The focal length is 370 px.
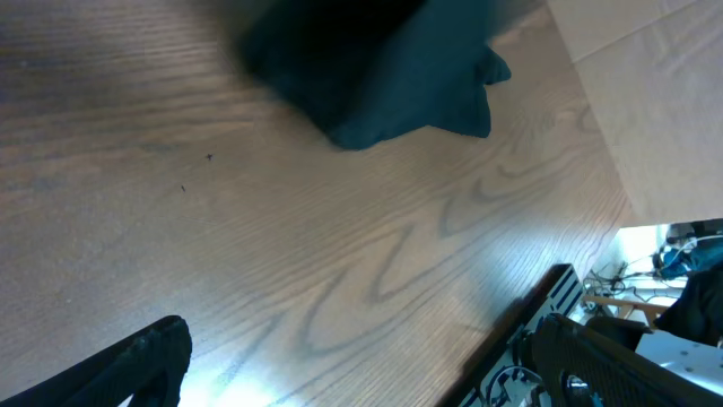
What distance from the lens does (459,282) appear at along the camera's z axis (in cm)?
49.1

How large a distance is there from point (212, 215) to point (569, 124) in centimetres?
71.5

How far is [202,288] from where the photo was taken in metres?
0.319

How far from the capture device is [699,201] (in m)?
0.762

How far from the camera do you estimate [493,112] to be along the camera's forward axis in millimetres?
604

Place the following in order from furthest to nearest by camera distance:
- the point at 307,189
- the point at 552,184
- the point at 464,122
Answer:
the point at 552,184, the point at 464,122, the point at 307,189

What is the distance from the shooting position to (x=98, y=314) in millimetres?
276

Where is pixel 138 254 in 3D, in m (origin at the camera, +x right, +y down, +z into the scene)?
(-0.184, 0.042, 0.297)

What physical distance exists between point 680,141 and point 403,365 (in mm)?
748

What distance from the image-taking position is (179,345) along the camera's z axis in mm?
90

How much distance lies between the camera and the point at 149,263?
0.985ft

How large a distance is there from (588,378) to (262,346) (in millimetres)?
312

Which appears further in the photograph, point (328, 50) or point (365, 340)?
point (328, 50)

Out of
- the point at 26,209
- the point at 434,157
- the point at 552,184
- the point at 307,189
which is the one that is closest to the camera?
the point at 26,209

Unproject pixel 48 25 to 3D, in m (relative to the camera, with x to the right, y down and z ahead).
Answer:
(-0.253, -0.143, 0.291)

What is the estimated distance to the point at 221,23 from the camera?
372 mm

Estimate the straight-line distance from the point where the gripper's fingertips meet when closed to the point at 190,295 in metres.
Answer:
0.266

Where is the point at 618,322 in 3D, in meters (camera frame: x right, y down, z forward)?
(0.286, 0.134, 0.408)

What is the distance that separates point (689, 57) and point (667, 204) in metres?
0.307

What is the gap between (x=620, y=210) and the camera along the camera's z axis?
80.5 cm

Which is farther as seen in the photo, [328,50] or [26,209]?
[328,50]

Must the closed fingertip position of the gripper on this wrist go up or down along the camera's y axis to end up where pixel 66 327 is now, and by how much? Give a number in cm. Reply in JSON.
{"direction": "down", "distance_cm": 5.6}

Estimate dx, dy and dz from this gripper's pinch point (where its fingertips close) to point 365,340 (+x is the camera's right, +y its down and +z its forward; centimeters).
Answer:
(0.2, 11.5, 30.3)

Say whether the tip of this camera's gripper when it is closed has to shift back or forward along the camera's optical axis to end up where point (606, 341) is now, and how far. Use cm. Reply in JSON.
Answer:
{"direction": "back", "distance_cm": 2.1}

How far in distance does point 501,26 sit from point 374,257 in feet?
1.696

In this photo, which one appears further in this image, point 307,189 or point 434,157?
point 434,157

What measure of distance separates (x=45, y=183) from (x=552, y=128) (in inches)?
29.70
